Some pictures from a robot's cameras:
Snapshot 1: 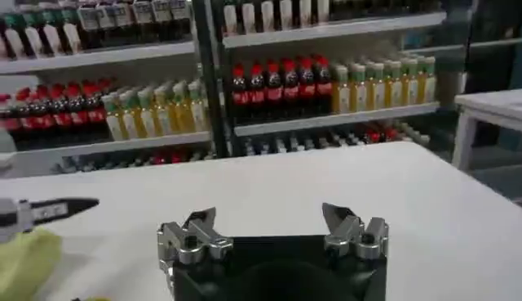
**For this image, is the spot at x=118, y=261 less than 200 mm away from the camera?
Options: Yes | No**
No

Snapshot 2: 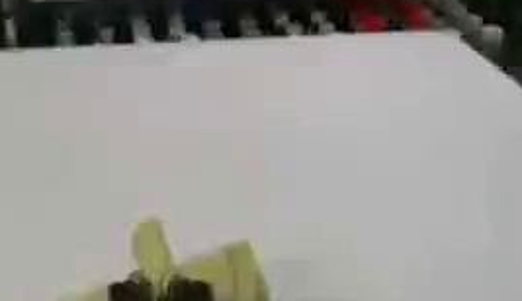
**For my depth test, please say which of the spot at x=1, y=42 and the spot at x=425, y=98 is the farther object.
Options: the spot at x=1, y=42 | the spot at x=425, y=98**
the spot at x=1, y=42

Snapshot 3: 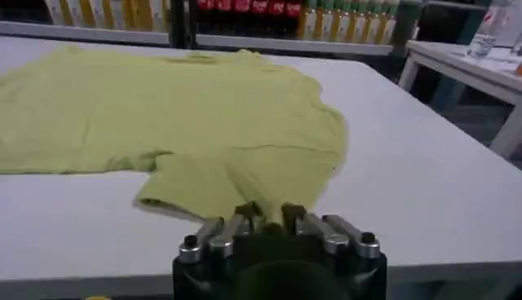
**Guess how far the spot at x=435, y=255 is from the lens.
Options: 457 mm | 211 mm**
211 mm

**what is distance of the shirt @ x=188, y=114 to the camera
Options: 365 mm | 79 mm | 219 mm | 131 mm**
365 mm

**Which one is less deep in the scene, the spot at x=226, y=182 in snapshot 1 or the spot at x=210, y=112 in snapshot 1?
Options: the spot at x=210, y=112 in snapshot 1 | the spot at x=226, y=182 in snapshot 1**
the spot at x=226, y=182 in snapshot 1

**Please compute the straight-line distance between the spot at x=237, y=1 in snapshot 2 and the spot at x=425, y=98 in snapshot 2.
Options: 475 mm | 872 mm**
872 mm

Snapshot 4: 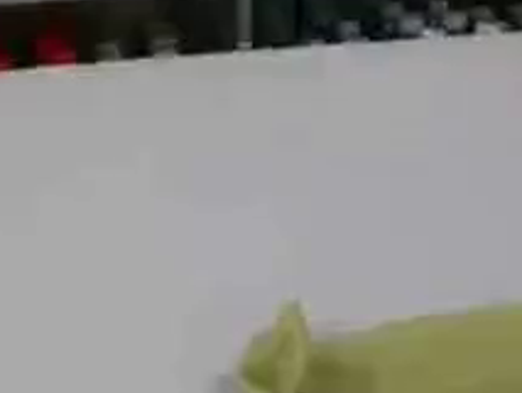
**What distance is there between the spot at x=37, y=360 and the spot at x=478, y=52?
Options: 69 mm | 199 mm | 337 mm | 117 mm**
337 mm

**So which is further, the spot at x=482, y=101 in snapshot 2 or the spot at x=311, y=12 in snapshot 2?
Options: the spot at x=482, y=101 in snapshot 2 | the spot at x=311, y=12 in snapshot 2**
the spot at x=311, y=12 in snapshot 2

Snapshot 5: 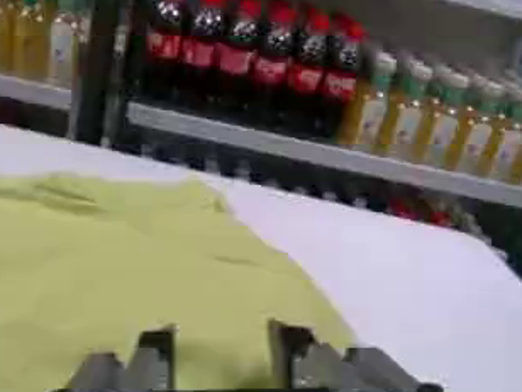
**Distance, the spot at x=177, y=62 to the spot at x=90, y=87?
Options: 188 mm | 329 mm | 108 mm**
188 mm

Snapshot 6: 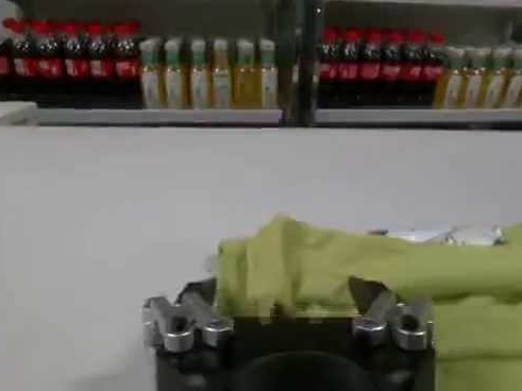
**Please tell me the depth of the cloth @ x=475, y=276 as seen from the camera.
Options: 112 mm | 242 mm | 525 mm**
242 mm

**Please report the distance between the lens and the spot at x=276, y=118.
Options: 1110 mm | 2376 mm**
1110 mm

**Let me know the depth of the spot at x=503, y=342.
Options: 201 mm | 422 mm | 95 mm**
201 mm

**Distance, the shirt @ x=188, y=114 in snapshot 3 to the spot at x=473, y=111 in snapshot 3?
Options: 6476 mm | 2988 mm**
2988 mm

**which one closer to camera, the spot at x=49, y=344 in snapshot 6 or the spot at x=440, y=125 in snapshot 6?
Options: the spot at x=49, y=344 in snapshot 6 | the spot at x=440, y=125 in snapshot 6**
the spot at x=49, y=344 in snapshot 6

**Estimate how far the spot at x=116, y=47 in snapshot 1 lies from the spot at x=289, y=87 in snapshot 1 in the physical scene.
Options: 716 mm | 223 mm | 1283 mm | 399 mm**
716 mm

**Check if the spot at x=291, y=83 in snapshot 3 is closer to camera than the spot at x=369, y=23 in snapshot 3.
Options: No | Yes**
Yes

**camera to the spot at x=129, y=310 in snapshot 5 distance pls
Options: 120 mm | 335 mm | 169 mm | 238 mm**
335 mm

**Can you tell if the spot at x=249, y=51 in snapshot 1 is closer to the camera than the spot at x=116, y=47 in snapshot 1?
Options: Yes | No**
No

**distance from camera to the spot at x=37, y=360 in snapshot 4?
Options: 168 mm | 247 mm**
247 mm

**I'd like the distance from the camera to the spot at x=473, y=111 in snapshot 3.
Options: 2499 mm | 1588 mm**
2499 mm

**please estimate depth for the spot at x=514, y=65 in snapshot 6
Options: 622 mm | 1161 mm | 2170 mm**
1161 mm

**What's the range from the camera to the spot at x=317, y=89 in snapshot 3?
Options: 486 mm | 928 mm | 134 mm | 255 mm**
486 mm

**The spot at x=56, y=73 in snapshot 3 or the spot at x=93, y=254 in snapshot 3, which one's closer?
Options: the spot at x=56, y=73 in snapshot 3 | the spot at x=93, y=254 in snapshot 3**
the spot at x=93, y=254 in snapshot 3

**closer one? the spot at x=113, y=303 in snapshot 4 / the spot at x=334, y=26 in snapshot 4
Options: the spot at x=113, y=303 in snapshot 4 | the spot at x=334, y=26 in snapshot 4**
the spot at x=113, y=303 in snapshot 4

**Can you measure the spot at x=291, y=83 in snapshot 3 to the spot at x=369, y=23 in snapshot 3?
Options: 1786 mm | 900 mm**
900 mm

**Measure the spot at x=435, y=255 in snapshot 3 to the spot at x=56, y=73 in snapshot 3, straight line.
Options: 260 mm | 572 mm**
572 mm

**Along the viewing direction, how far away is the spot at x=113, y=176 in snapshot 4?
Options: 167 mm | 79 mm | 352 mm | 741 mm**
352 mm

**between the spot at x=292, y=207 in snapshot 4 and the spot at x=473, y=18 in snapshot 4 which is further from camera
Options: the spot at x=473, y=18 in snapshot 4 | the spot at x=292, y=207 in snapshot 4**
the spot at x=473, y=18 in snapshot 4

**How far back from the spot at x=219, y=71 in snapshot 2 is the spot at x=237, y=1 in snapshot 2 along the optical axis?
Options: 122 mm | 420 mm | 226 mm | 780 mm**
780 mm

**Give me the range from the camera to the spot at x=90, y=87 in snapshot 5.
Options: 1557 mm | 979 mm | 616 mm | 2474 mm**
979 mm

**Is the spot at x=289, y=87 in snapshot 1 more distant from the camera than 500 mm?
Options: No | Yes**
Yes

